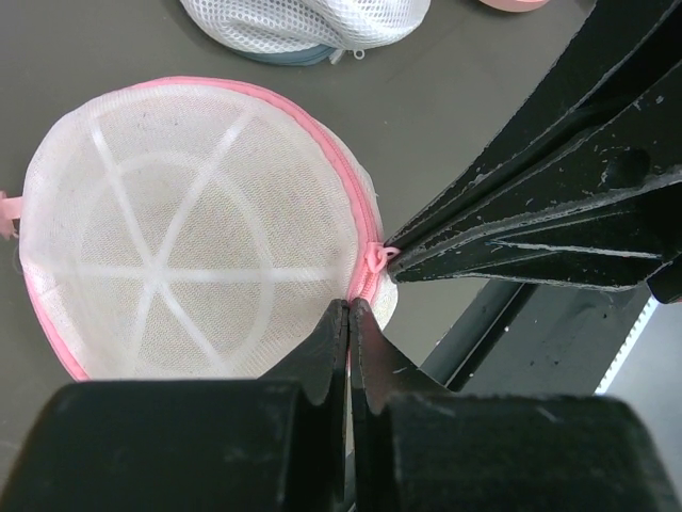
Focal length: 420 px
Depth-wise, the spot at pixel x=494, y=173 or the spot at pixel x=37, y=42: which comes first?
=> The spot at pixel x=494, y=173.
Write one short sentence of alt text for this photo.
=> A black gripper reaches towards the pink zip of a white mesh bag on a grey surface.
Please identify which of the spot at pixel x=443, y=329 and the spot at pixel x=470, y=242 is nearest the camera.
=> The spot at pixel x=470, y=242.
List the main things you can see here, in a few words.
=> Two mesh bags, black gripper parts, grey surface
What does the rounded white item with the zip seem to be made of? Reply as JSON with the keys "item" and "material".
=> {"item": "rounded white zipped item", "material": "mesh fabric"}
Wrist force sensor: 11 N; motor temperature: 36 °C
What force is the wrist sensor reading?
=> The wrist force sensor reads 11 N.
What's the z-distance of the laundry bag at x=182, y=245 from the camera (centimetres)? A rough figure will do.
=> About 15 cm.
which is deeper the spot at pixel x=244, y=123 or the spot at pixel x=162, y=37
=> The spot at pixel x=162, y=37.
